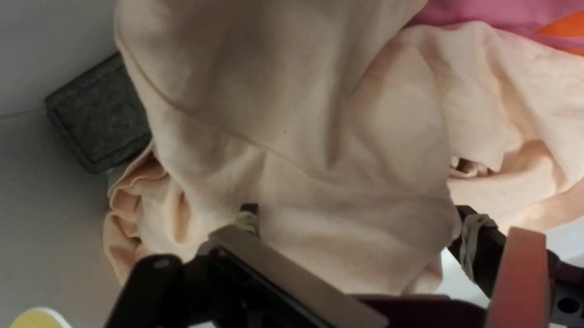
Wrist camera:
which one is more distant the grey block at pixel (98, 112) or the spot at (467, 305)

The farther one is the grey block at pixel (98, 112).

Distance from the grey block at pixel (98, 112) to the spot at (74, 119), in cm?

I'd say 1.5 cm.

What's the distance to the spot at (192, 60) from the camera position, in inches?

It's 5.3 in away.

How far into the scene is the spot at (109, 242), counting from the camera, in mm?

Its depth is about 215 mm.

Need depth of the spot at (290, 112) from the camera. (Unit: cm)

Roughly 14.3 cm.

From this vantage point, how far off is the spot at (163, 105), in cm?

About 13.6 cm.

